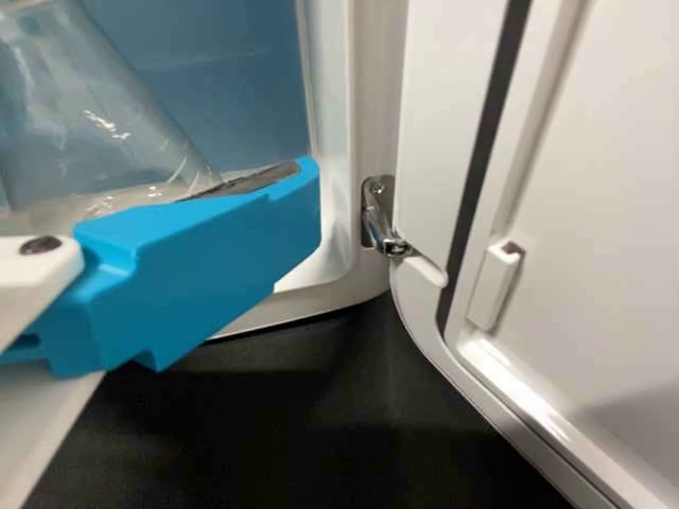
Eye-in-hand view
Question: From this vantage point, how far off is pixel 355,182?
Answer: About 0.161 metres.

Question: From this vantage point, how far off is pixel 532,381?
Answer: About 0.145 metres.

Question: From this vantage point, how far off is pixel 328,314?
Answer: About 0.215 metres.

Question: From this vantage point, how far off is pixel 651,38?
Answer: About 0.076 metres.

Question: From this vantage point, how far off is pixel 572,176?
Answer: About 0.100 metres.

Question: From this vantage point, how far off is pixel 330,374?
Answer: About 0.195 metres.

